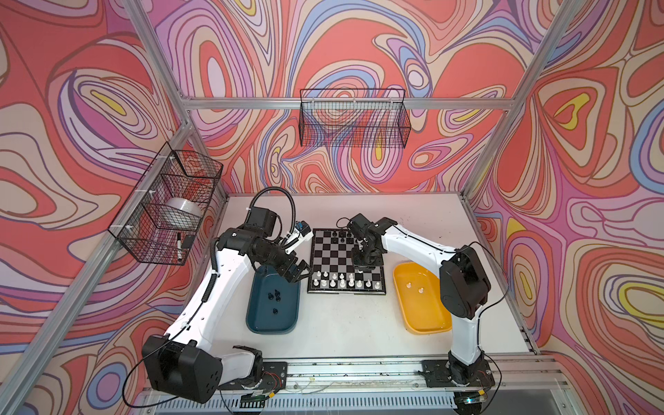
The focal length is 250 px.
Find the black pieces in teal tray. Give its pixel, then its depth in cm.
(277, 296), 89.2 cm
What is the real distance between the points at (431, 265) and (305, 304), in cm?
51.1
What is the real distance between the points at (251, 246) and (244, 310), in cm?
39.2
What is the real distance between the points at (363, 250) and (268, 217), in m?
0.318
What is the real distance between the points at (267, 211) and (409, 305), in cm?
61.3
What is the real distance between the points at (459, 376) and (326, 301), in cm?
44.7
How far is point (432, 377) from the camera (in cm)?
74.2
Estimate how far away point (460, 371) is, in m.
0.653
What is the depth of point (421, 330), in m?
0.775
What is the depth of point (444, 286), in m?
0.526
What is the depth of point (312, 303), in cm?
90.9
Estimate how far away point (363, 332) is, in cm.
84.4
